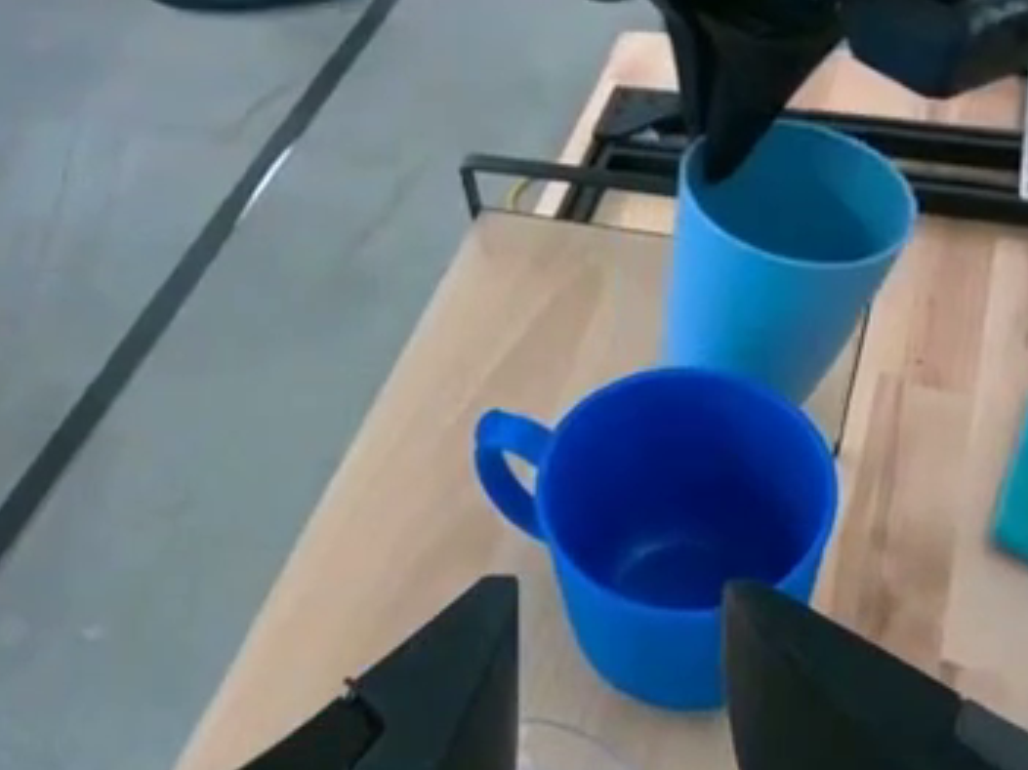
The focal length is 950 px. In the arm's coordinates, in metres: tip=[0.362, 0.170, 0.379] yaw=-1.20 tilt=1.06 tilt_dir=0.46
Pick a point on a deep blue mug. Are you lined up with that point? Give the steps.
Deep blue mug: at (689, 528)
Where the gripper would land if lowered vertically: below the picture
Gap right in the picture ≈ 0.016 m
Gap up in the picture ≈ 0.145 m
Picture right, in the arm's axes = (cos(yaw), sin(yaw)) = (cos(-1.20), sin(-1.20)) = (0.362, -0.932)
Picture up, in the arm's axes = (-sin(yaw), cos(yaw)) = (0.932, 0.362)
Move = gap right × picture right + gap up × picture up = 0.016 × (0.362, -0.932) + 0.145 × (0.932, 0.362) = (0.141, 0.038) m
Goal = tip + move = (0.362, 0.170) + (0.141, 0.038) = (0.503, 0.208) m
Distance to move = √(0.141² + 0.038²) = 0.146 m
Lined up (within 0.02 m)? 0.146 ≥ 0.02, so no
